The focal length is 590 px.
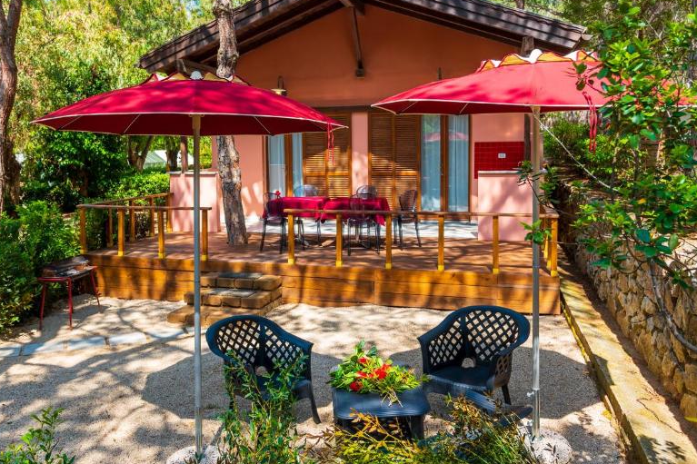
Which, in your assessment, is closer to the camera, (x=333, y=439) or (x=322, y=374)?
(x=333, y=439)

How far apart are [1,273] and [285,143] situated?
6.24 metres

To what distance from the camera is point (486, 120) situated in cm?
1076

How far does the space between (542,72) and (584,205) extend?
141cm

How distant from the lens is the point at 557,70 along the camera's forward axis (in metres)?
3.75

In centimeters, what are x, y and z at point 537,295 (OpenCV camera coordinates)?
(128, 43, 415)

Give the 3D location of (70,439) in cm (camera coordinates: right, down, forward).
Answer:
(-197, 146, 412)

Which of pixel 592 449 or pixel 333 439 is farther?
pixel 592 449

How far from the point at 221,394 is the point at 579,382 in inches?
121

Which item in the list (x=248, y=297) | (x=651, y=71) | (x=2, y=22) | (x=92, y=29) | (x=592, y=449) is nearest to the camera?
(x=651, y=71)

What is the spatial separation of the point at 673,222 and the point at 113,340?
18.6 feet

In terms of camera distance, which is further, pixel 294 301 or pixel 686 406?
pixel 294 301

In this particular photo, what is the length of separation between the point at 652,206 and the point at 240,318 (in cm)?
290

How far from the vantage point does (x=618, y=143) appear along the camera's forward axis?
271cm

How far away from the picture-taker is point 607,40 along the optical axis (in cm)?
258

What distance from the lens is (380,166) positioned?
11.4m

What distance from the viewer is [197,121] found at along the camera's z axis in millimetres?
3833

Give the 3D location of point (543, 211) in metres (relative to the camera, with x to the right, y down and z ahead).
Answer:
(2.89, -0.32, 9.05)

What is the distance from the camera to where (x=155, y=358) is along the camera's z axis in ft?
19.2

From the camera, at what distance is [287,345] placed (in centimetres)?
435

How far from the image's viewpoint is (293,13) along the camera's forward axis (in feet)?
33.7

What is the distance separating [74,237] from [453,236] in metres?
5.85

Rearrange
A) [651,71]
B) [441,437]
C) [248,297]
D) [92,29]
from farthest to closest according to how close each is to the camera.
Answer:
[92,29] > [248,297] > [441,437] > [651,71]
